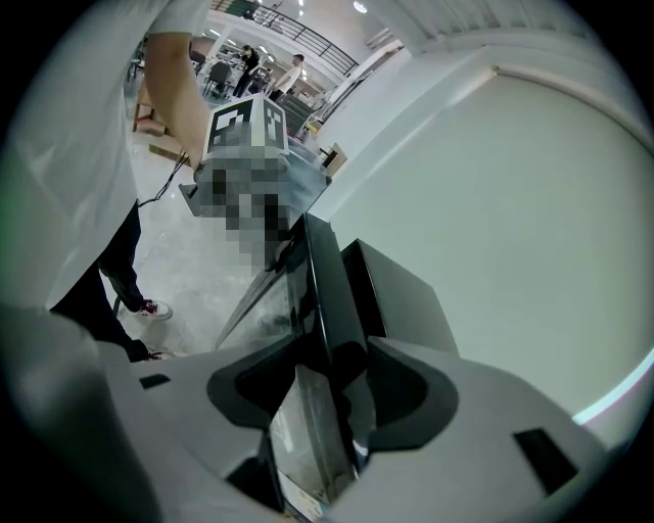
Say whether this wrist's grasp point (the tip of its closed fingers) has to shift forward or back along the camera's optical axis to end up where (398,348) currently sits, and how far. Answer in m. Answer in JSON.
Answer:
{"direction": "back", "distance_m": 0.019}

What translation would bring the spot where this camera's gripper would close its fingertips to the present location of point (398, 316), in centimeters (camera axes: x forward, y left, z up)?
(4.3, -7.7, -0.5)

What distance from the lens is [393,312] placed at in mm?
149

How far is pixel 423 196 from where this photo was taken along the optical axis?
2.463ft

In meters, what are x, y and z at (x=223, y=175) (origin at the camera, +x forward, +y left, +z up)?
(0.128, 0.111, 0.089)

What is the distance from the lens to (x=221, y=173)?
0.414 feet

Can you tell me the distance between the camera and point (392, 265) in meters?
0.215

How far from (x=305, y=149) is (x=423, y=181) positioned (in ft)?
3.669

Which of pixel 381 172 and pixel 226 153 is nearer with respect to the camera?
pixel 226 153

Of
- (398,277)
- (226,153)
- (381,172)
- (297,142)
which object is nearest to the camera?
(226,153)

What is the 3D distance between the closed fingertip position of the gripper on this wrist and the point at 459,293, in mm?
670

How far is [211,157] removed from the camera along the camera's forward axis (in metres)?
0.116

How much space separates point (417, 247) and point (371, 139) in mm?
862

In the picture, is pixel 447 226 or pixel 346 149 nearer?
pixel 447 226

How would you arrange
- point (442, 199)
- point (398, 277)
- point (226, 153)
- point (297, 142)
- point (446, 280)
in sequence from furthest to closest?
point (297, 142) → point (442, 199) → point (446, 280) → point (398, 277) → point (226, 153)

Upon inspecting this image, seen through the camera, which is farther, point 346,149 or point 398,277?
point 346,149

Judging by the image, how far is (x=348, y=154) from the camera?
1133 millimetres

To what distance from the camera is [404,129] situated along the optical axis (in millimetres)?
857

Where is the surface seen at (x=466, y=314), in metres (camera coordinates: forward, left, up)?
(0.468, -0.527, -0.207)

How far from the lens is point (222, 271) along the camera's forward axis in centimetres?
100.2

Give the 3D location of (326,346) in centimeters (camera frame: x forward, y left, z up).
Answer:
(9.9, 0.3, -6.0)

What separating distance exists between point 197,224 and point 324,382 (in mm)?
1486

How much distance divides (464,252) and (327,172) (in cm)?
117.9

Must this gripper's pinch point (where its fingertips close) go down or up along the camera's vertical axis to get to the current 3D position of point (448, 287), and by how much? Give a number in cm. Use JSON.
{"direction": "down", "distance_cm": 5.9}

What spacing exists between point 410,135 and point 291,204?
1.120 meters

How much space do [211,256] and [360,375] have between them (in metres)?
1.292

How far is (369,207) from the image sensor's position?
107.7 centimetres
